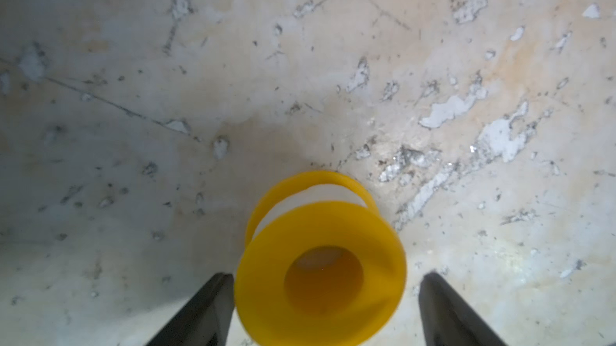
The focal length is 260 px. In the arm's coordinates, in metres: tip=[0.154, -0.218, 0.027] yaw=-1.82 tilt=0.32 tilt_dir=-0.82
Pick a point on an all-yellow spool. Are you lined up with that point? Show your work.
All-yellow spool: at (279, 302)
Going straight down, the gripper lands at: (325, 254)
Error right in the picture ≈ -0.019 m
Error up in the picture ≈ 0.005 m (measured parallel to the ground, though from here the point appears below the landing spot)
Picture right, in the arm's axes = (cos(yaw), sin(yaw)) = (cos(-1.82), sin(-1.82)) = (-0.247, -0.969)
Picture up, in the arm's axes = (-sin(yaw), cos(yaw)) = (0.969, -0.247)
Move = error right * picture right + error up * picture up = -0.019 * (-0.247, -0.969) + 0.005 * (0.969, -0.247) = (0.010, 0.017) m
Goal = tip + move = (0.154, -0.218) + (0.010, 0.017) = (0.164, -0.201) m
Length of the move = sqrt(0.010^2 + 0.017^2) = 0.01972 m
Lined up (within 0.02 m)? 0.01972 < 0.02, so yes
